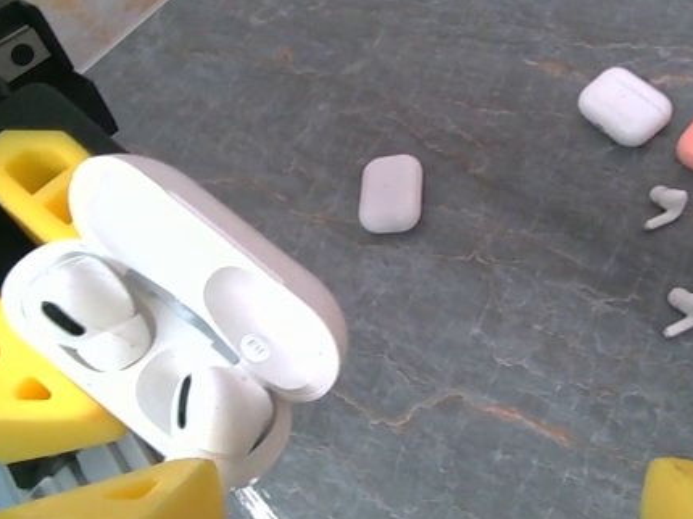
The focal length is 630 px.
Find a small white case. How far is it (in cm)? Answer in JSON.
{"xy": [624, 105], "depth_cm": 42.5}
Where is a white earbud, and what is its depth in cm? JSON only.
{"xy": [671, 199], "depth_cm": 39.9}
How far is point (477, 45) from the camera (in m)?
0.508
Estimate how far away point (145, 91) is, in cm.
58.9
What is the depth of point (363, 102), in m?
0.513
